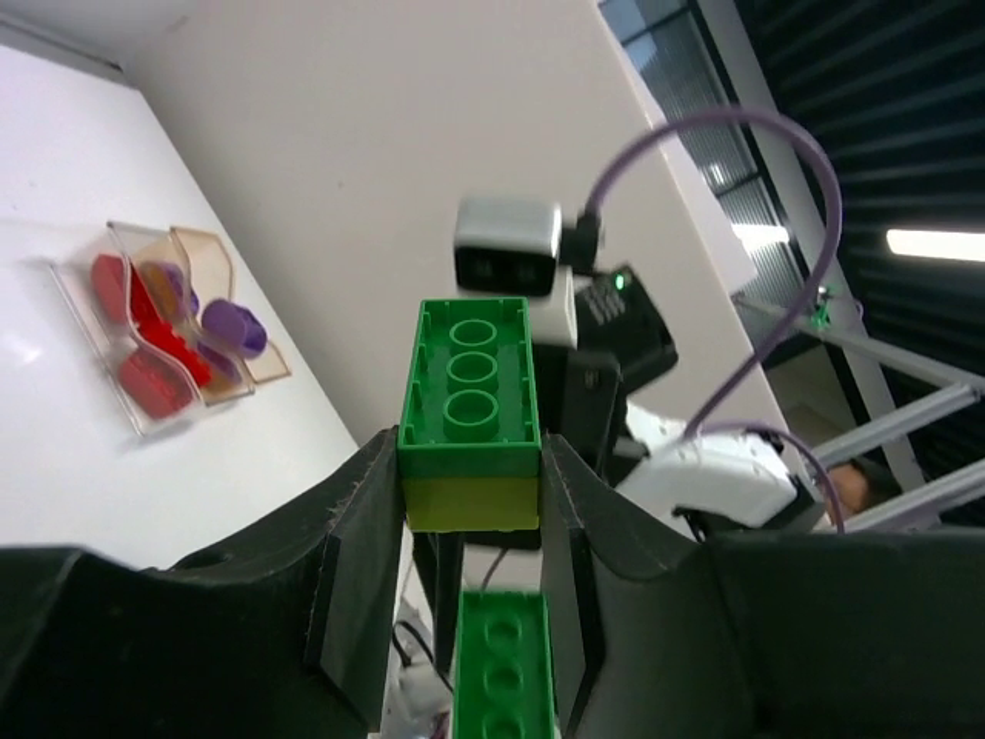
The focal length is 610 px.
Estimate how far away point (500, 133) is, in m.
0.793
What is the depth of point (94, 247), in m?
0.473
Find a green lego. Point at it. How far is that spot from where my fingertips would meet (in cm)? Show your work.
Where the fingertips would meet: at (470, 445), depth: about 14.9 cm
Green lego: at (470, 430), depth: about 13.2 cm
Forward = object depth - fingertip depth = 13.2 - 14.9 = -1.7 cm
Right of the fingertips: about 0.1 cm
Down from the fingertips: about -0.5 cm
Distance = sqrt(forward^2 + right^2 + down^2) = sqrt((-1.7)^2 + 0.1^2 + (-0.5)^2) = 1.8 cm
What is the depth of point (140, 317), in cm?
50.3
